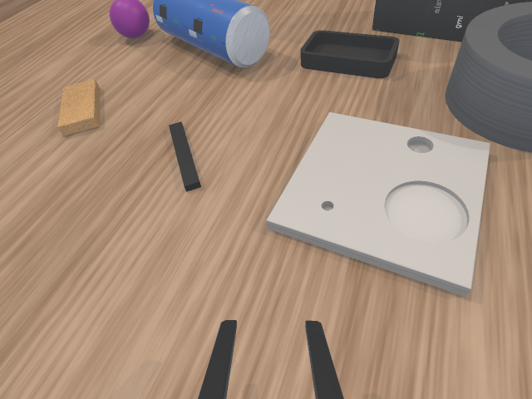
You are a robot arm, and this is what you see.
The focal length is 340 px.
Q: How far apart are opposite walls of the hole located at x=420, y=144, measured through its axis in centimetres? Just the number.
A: 1.6
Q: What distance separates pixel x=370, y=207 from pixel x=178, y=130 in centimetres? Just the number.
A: 16.0
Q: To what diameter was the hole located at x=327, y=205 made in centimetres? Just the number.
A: 0.7
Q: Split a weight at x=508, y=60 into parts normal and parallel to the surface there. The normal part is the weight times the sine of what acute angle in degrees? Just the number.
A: 90
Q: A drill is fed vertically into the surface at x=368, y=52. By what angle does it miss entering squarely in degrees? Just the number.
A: 0
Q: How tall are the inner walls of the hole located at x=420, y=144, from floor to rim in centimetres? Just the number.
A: 0.6
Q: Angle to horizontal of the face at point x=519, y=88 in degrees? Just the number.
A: 90
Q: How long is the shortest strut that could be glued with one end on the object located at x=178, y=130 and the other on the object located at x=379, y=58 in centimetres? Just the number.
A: 12.7
